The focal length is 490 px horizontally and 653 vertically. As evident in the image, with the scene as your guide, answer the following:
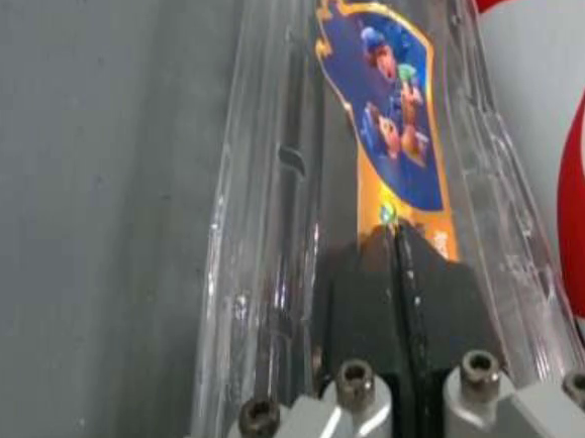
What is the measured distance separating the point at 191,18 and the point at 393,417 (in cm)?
10.8

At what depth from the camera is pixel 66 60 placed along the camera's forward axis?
0.121m

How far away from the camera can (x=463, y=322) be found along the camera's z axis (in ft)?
0.347

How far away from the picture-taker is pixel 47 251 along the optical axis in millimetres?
102

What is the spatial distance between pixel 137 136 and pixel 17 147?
27 millimetres

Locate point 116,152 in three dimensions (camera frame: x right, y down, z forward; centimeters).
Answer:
(-4.0, -1.2, 11.9)

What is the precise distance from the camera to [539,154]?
0.284 meters

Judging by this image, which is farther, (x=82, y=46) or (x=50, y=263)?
(x=82, y=46)

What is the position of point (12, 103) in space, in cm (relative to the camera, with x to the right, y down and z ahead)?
(-5.7, -1.8, 10.8)

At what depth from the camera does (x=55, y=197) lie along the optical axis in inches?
4.19

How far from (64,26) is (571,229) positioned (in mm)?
251

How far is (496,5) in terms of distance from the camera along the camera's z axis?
0.328 meters

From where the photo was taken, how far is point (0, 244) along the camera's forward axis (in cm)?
9.7

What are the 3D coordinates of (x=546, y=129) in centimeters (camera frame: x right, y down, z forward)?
(15.3, -4.1, 28.0)

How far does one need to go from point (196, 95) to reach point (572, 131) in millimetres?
221

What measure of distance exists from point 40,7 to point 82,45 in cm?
1.1

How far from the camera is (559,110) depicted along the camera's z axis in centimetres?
27.2

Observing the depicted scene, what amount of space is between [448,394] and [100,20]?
0.108m

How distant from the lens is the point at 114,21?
5.28 inches

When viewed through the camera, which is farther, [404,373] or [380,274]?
[380,274]
